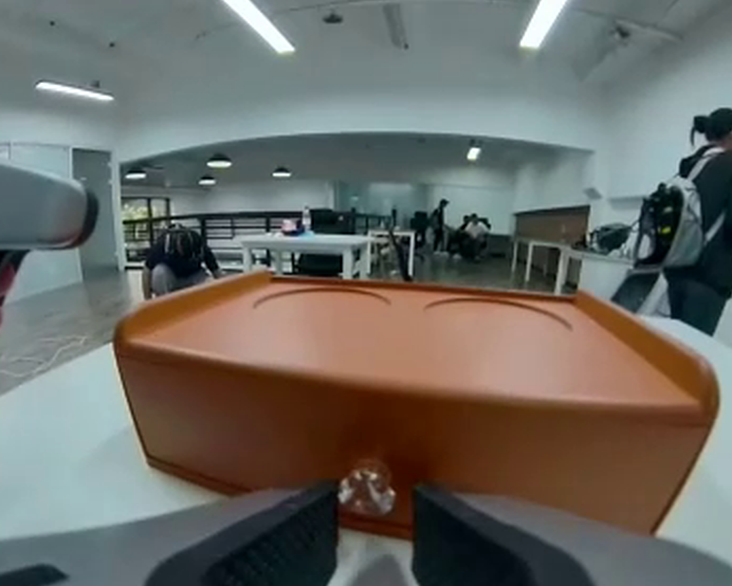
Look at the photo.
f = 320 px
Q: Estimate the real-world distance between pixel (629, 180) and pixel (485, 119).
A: 1.9 m
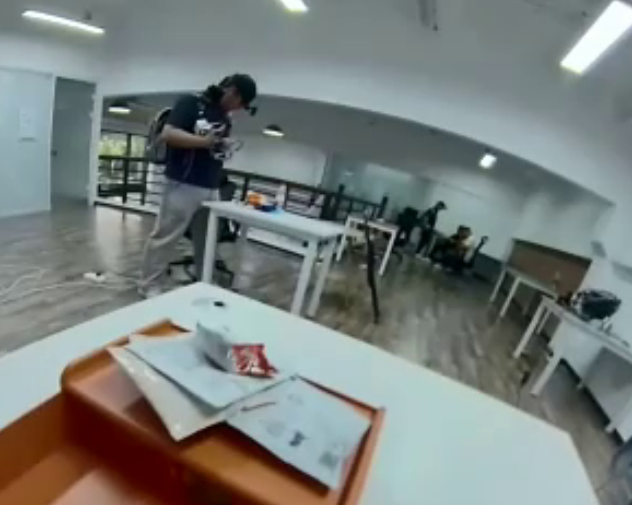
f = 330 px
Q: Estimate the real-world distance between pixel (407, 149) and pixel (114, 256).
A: 4.8 m
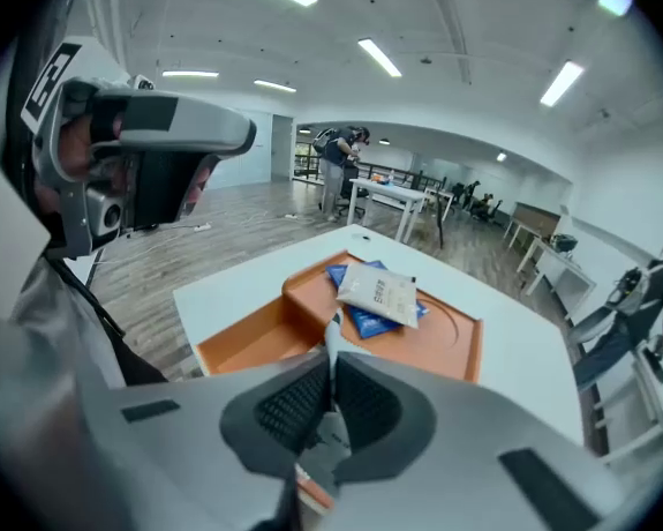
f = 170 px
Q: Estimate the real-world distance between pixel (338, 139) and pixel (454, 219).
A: 4.2 m
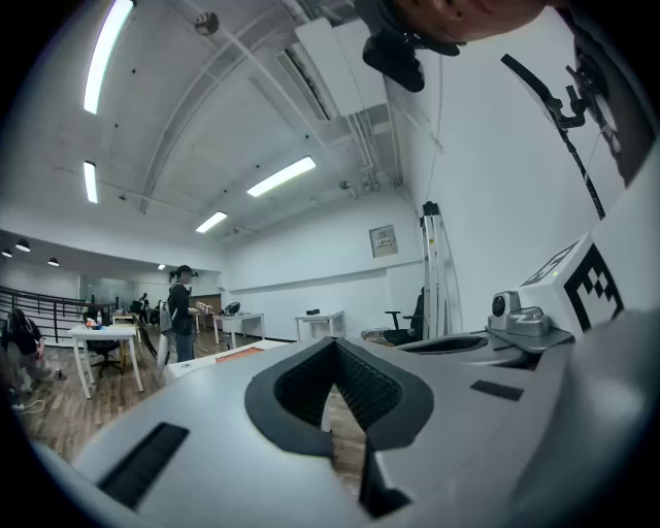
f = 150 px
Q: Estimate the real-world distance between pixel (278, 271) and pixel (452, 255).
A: 3.4 m
